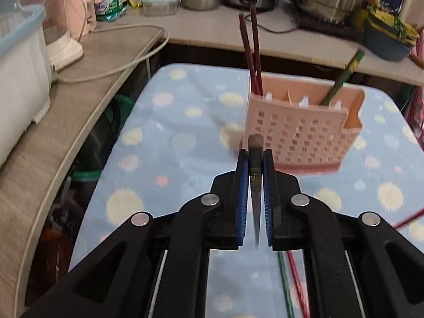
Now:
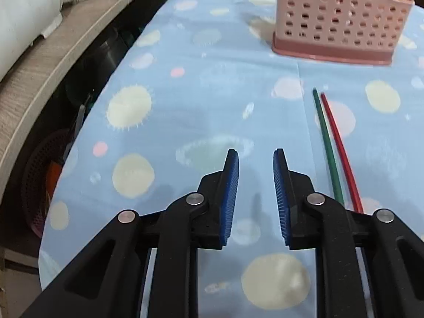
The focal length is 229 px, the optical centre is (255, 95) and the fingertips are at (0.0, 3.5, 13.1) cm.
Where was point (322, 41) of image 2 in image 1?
[280, 161]
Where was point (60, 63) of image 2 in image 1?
[61, 166]
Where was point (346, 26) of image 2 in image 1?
[301, 151]
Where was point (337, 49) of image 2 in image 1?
[293, 165]
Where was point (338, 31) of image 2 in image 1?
[293, 154]
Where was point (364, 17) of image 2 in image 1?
[316, 145]
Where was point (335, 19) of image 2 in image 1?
[292, 147]
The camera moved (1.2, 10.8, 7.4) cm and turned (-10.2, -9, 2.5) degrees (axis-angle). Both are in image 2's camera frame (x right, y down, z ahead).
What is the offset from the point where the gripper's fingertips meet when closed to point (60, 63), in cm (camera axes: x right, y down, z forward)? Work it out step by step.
In image 1: (61, 166)
Lens distortion: large, but it mostly cancels out here
Without the rotation = (61, 166) rotated by (10.2, 9, -2.5) degrees = (123, 125)
Parallax in x = 123 - 60 = 63 px
Pixels from centre = 123 - 255 = -132 px
Depth = (focal length × move right - pixels from centre × move ahead) / parallax = (229 × 1.2 - (-132) × 7.4) / 63 = (274.8 - (-976.8)) / 63 = 1251.6 / 63 = 19.9 cm
Right of the camera ≈ -23.6 cm
Down from the camera ≈ -3.8 cm
From the fingertips = (right, down, depth) - fingertips = (-23.6, -3.8, 19.9) - (0.0, 3.5, 13.1) = (-23.6, -7.3, 6.8) cm
Between the fingers? no
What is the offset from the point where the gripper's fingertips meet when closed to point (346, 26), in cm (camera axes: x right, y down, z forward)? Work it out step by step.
In image 1: (301, 151)
Lens distortion: too large to triangulate
Estimated depth ≈ 26.2 cm
Right of the camera ≈ 11.4 cm
Down from the camera ≈ -8.6 cm
From the fingertips = (right, down, depth) - fingertips = (11.4, -8.6, 26.2) - (0.0, 3.5, 13.1) = (11.4, -12.1, 13.1) cm
Between the fingers? no
